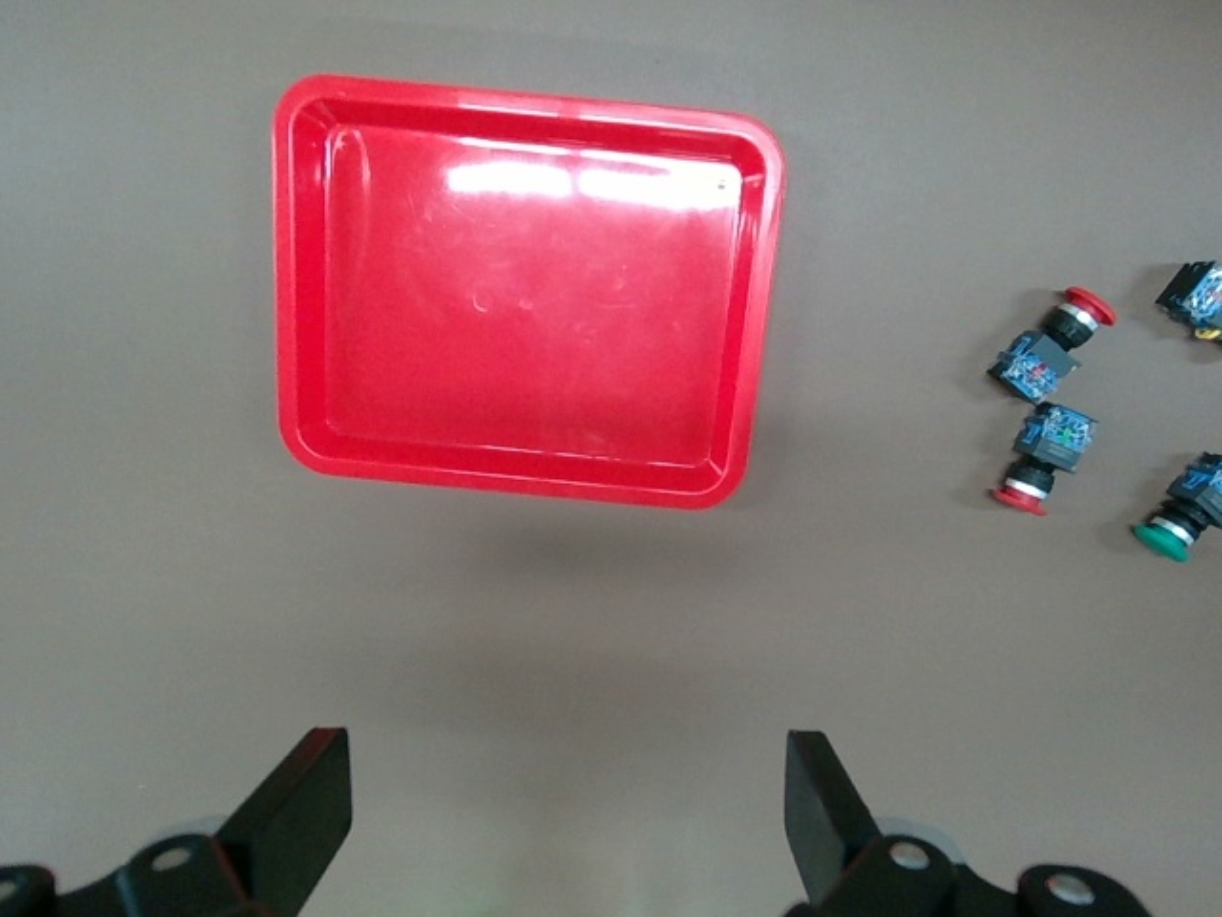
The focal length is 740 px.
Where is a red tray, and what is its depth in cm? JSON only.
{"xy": [302, 266], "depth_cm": 50.2}
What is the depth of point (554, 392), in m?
0.541
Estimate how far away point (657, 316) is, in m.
0.526
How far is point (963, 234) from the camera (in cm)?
51.0
